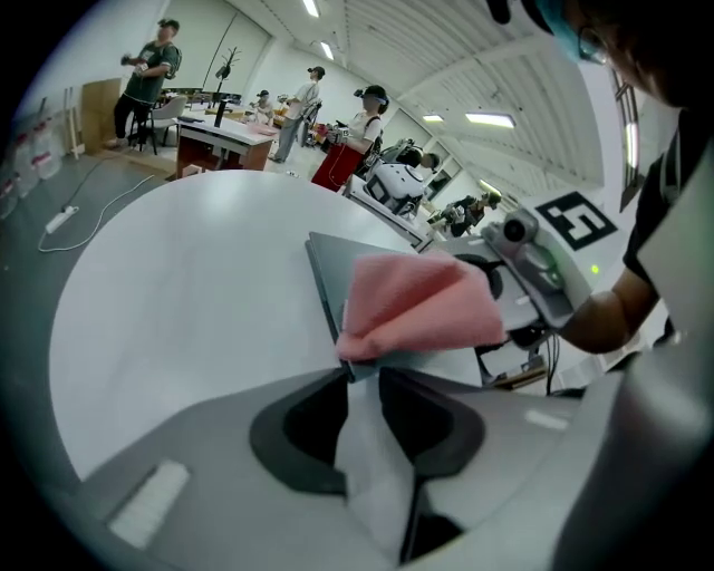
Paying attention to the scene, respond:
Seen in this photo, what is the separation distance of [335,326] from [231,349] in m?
0.08

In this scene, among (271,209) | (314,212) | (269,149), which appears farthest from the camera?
(269,149)

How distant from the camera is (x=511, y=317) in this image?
0.09 metres

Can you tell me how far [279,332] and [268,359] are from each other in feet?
0.07

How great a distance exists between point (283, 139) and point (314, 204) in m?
3.35

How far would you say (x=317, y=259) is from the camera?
169mm

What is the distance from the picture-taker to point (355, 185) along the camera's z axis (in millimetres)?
1130

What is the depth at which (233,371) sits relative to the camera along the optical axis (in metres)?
0.09

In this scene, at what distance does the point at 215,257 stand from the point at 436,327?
175 mm

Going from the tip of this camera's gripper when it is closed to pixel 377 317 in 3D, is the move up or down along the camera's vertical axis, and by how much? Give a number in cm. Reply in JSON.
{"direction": "up", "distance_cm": 3.5}

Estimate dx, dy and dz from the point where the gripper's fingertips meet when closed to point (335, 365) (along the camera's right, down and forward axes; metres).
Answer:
(-0.031, 0.012, 0.018)

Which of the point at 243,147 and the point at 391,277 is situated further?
the point at 243,147

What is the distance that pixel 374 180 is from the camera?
1186 mm

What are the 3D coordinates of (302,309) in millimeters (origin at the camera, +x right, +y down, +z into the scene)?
(-53, 21, 142)

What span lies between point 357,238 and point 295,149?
4.81 metres

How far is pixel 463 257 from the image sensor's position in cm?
12.5

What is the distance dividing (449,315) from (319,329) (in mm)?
103

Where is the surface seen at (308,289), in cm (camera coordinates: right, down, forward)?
(-5.3, 0.4, 15.7)

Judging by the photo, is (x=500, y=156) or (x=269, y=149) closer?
(x=269, y=149)

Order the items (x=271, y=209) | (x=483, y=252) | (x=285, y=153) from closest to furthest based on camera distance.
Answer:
(x=483, y=252), (x=271, y=209), (x=285, y=153)

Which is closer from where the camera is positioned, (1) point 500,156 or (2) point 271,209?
(2) point 271,209

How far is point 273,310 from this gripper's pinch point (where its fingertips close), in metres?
0.09

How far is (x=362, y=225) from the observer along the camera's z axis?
302 millimetres

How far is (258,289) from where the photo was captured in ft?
0.42

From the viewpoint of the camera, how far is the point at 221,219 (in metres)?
0.14

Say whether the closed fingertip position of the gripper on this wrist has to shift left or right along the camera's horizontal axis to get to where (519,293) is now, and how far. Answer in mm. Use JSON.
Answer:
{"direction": "right", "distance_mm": 103}

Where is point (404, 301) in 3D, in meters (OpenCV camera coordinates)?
(0.022, 0.009, 0.088)
